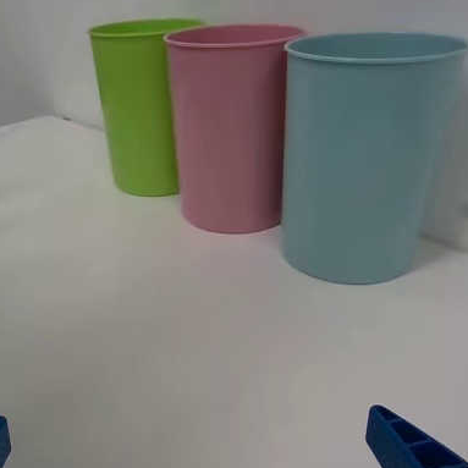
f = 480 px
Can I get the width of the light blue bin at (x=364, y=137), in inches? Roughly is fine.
6 inches
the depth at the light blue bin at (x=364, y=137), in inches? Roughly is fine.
16 inches
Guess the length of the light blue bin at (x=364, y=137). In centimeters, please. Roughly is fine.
26 centimeters
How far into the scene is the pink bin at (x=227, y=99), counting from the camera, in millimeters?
515 millimeters
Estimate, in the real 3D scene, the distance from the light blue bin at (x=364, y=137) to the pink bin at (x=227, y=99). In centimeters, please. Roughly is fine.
16 centimeters
